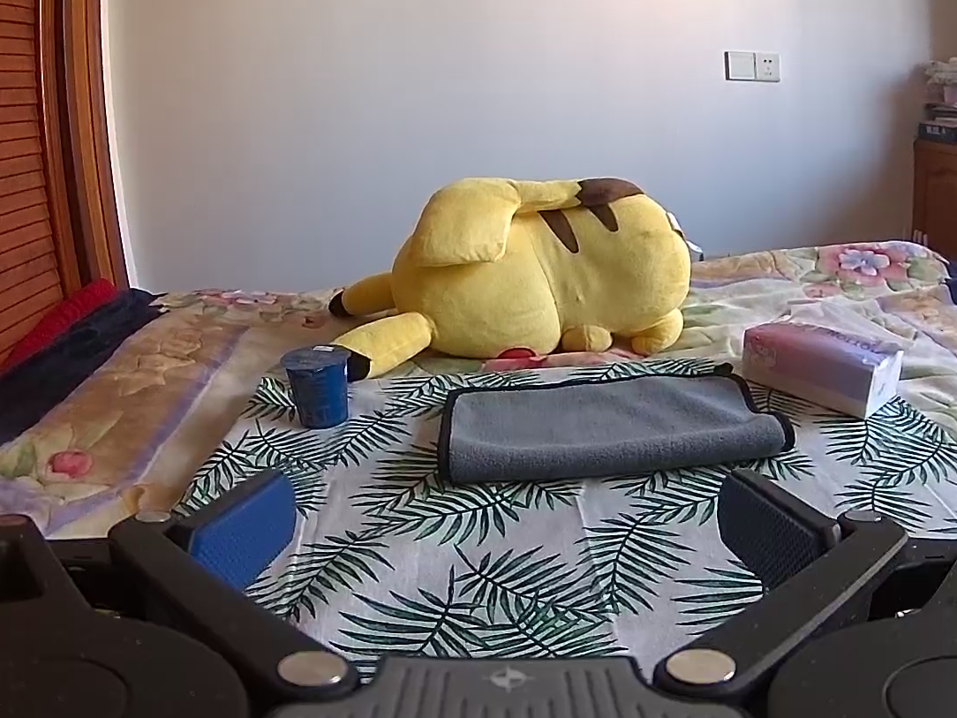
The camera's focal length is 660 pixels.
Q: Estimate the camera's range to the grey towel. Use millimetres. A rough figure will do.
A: about 564mm
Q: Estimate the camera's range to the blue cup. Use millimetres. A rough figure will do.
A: about 580mm
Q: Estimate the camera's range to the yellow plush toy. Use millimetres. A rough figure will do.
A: about 806mm
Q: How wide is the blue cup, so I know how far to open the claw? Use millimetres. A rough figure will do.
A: about 54mm
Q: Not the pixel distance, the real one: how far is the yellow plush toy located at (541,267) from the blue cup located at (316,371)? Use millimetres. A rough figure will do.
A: about 331mm
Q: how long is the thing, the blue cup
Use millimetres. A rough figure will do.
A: about 78mm
